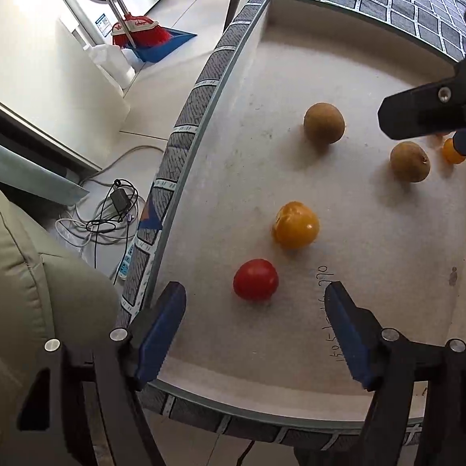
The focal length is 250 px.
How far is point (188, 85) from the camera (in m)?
0.789
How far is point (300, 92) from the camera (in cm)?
15.9
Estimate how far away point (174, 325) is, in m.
0.093
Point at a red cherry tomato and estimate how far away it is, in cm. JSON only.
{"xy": [256, 280], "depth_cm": 12.1}
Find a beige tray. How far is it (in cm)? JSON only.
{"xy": [409, 250], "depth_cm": 14.1}
